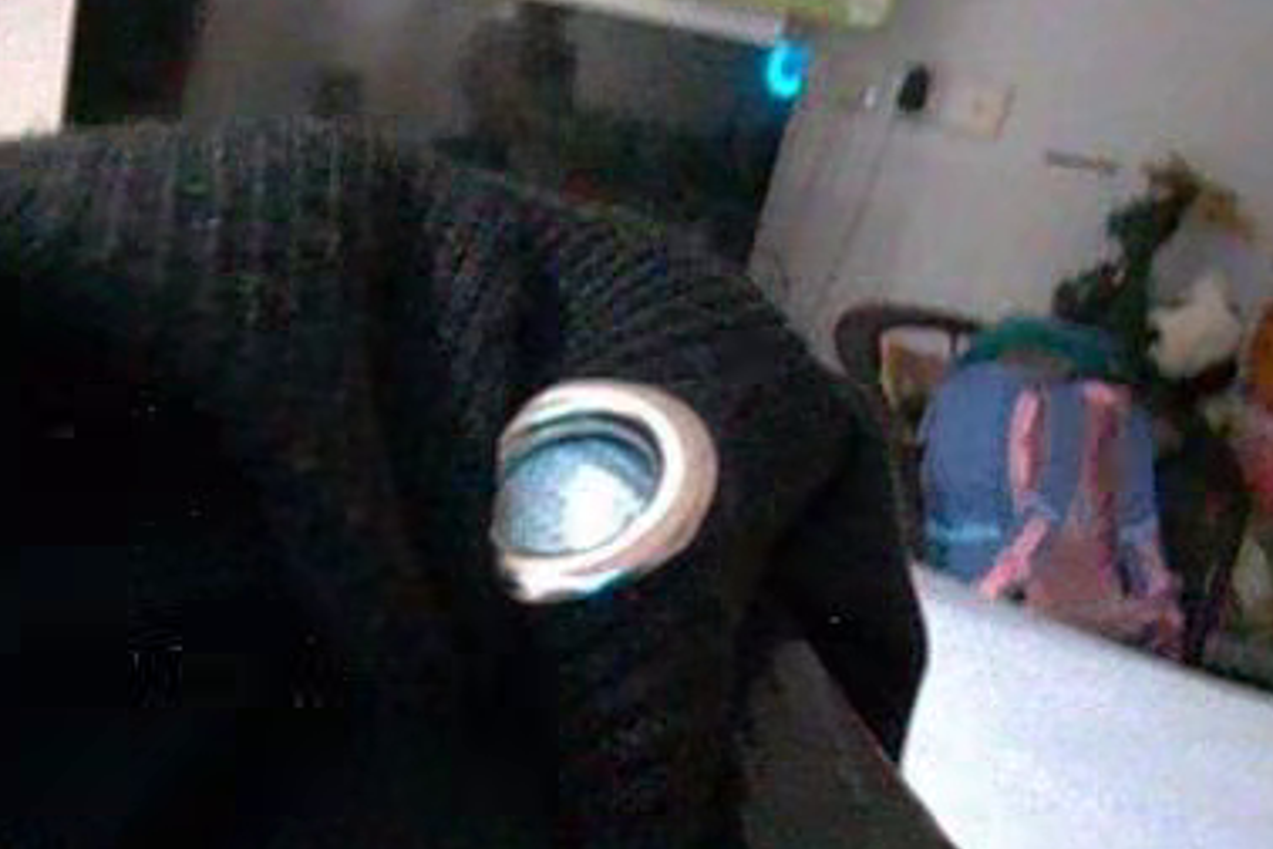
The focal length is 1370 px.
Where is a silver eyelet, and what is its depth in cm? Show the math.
Location: (604, 463)
Opposite edges: (500, 491), (712, 491)
Apparent size = 712 − 500 = 212 px
True size ≈ 1.1 cm
Depth = focal length × true size / apparent size = 1370 × 1.1 / 212 = 7.1 cm
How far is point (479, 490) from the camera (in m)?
0.070
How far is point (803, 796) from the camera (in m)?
0.064
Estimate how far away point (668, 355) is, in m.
0.077
